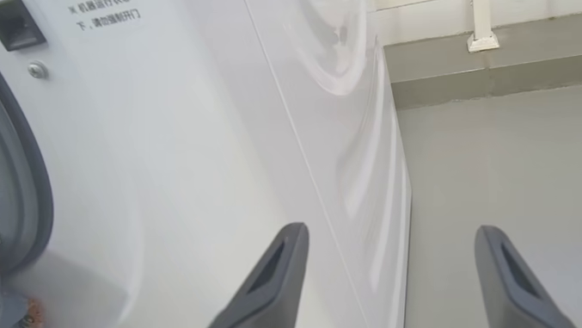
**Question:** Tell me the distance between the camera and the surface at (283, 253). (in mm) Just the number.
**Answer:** 94

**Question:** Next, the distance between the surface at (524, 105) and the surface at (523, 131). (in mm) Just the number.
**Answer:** 108

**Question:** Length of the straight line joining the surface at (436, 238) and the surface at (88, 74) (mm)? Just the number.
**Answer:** 547

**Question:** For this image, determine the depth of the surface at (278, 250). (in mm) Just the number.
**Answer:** 96

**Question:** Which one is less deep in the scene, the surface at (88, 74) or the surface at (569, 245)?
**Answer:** surface at (88, 74)

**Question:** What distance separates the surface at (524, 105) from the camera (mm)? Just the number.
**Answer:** 841

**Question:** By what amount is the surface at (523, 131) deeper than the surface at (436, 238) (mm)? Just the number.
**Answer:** 142

